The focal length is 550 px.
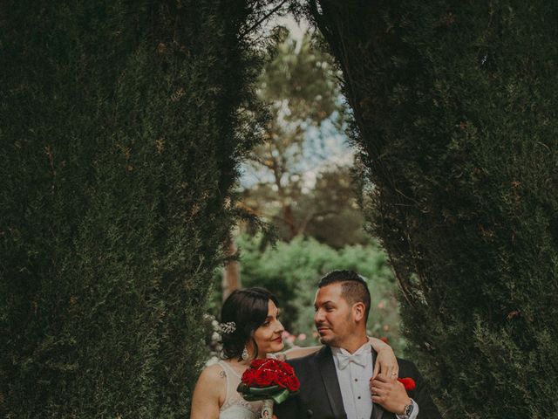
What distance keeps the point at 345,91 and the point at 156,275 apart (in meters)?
2.49

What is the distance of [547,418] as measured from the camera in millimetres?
3422

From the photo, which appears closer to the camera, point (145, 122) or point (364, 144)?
point (145, 122)

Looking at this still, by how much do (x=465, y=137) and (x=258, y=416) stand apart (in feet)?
7.94

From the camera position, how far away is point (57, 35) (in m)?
3.33

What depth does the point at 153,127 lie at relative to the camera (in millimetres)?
3625

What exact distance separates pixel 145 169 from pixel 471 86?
2.29 m

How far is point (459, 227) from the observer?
3990 mm

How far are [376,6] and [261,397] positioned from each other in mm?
3164

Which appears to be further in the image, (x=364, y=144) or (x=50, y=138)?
(x=364, y=144)

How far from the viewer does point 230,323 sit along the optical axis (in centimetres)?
407

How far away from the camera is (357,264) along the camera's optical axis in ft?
50.6

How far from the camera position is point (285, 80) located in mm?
19547

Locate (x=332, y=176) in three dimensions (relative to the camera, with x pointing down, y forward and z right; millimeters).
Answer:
(-1481, 24734, 2429)

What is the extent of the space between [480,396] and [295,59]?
674 inches

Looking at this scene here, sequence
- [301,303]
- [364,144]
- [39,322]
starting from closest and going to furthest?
[39,322]
[364,144]
[301,303]

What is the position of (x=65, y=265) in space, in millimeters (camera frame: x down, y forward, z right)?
(318, 3084, -1204)

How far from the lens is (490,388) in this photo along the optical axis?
3.78m

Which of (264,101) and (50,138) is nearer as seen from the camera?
(50,138)

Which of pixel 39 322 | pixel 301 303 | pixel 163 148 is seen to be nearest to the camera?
pixel 39 322

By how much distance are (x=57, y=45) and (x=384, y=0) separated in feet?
8.38

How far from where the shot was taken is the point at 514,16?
3852 mm

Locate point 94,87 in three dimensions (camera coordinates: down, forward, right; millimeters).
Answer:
(-750, 3369, -1138)
